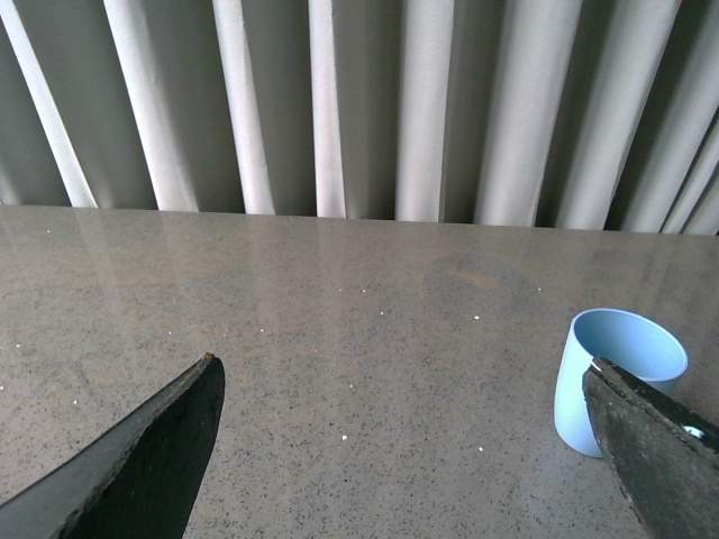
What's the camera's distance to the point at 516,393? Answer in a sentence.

The camera is 42 cm from the point at 516,393.

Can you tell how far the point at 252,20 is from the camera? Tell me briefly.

57 cm.

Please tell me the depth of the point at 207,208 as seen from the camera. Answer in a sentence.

It's roughly 76 cm from the lens.

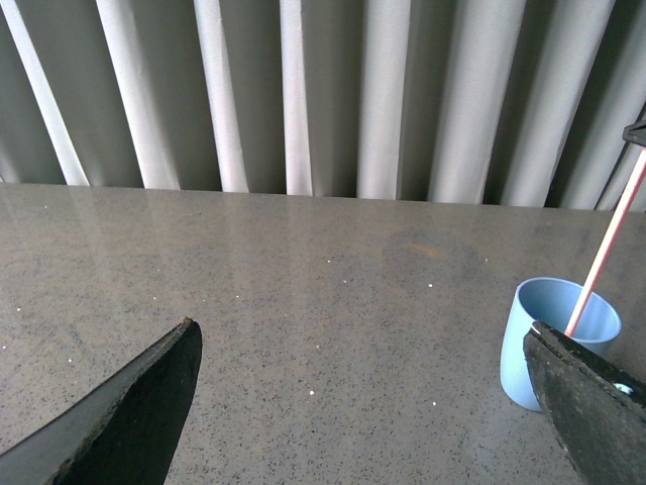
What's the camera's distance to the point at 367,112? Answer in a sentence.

The camera is 65 cm from the point at 367,112.

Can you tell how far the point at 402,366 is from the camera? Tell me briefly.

41 cm.

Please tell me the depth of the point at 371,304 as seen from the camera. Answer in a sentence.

It's roughly 49 cm from the lens.

